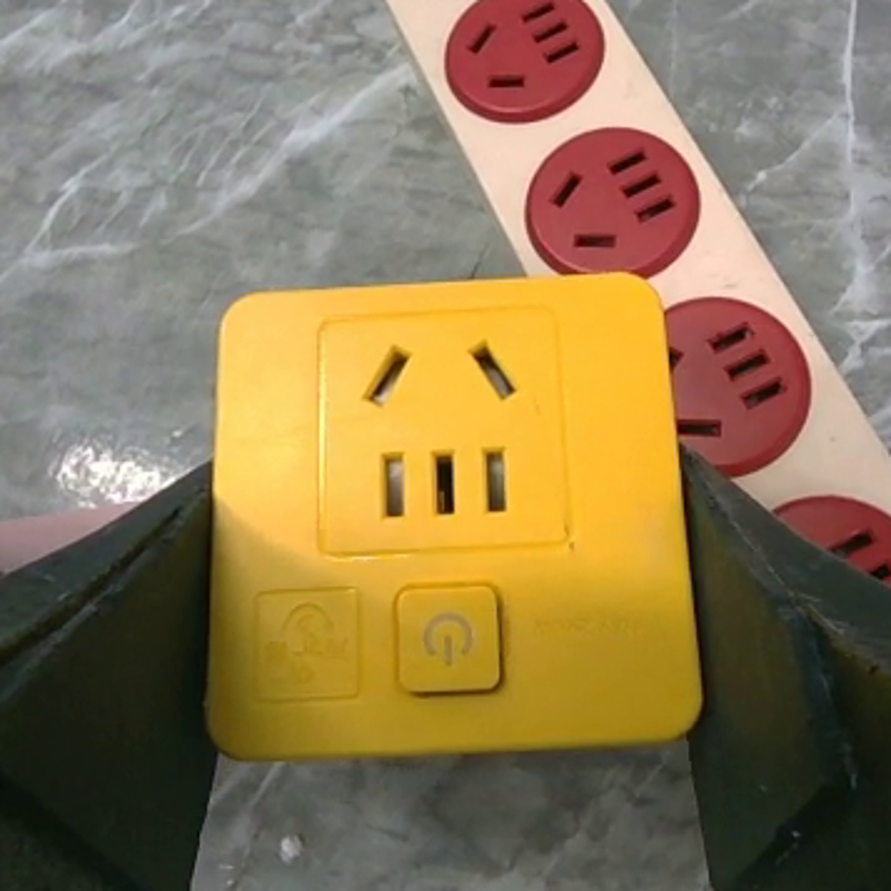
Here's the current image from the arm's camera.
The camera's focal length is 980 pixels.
When the yellow plug at [450, 522] and the pink power strip at [595, 175] are compared by camera distance, the farther is the pink power strip.
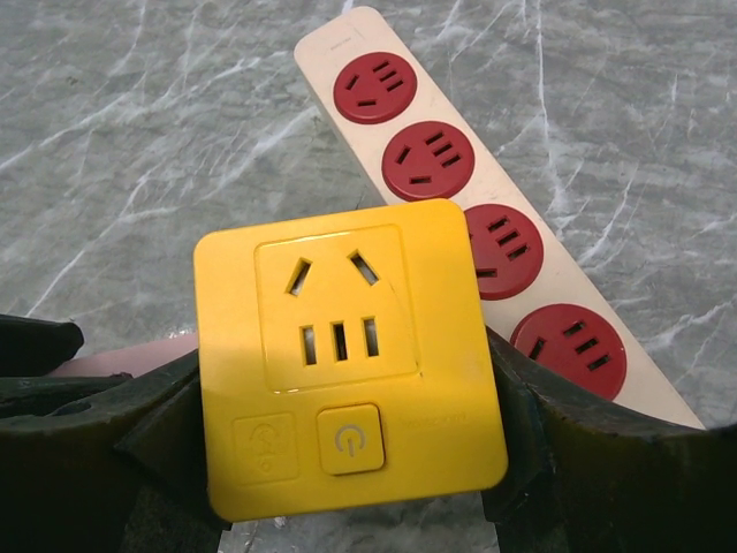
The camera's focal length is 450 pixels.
When the pink power strip at [412, 144] and the yellow plug at [349, 392] are compared by camera distance, the farther is the pink power strip.
